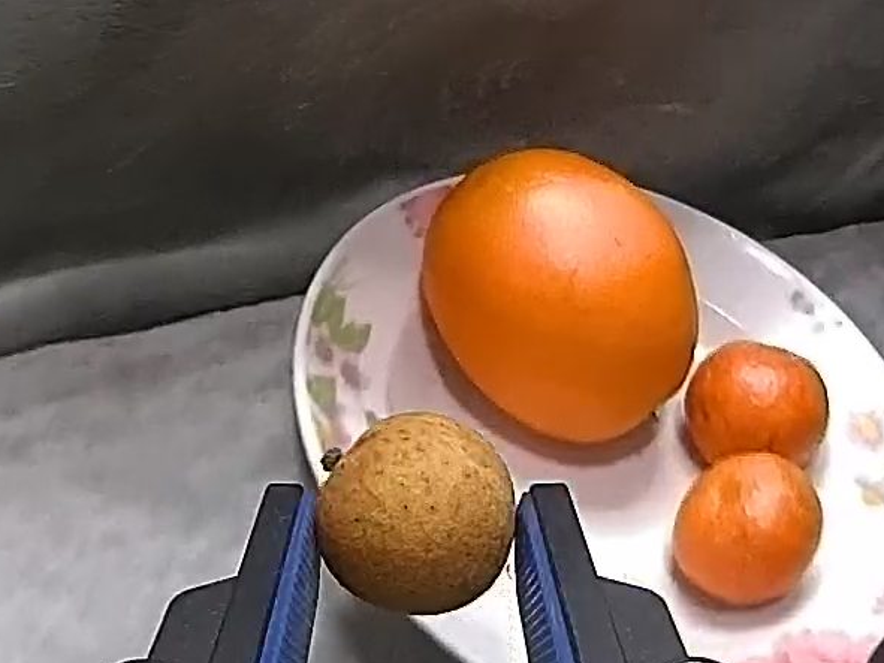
### Does the brown fruit seen at (415,506) measure less than 1.1 cm from side to side?
no

### The large orange seen at (555,283): how wide? (in centimeters) Number only.
6.3

### In this picture, how far from the camera is the large orange seen at (555,283)? (in centimeters) Number only.
20.7

### Which of the plate and the brown fruit seen at (415,506) is at the front, depth-wise?
brown fruit

### How far is the brown fruit seen at (415,506) away from the small orange fruit seen at (747,520)? (in centimeters) Number only.
12.0

